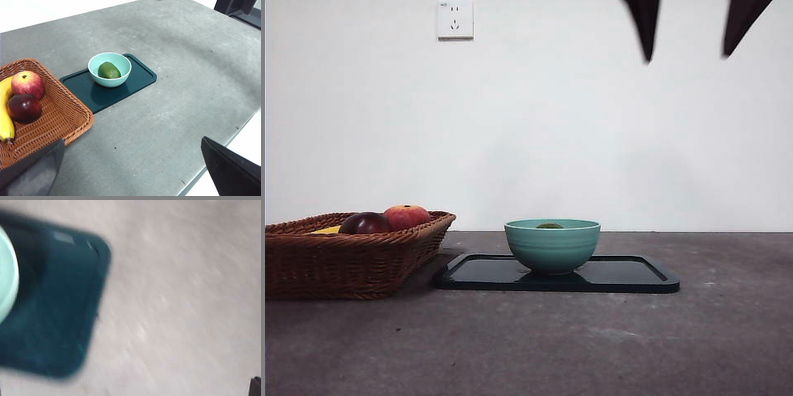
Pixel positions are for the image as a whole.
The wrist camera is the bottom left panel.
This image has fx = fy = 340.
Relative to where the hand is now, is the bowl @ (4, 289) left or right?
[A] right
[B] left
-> [B] left
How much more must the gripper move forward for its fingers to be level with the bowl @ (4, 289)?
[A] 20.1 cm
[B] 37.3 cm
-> [A] 20.1 cm
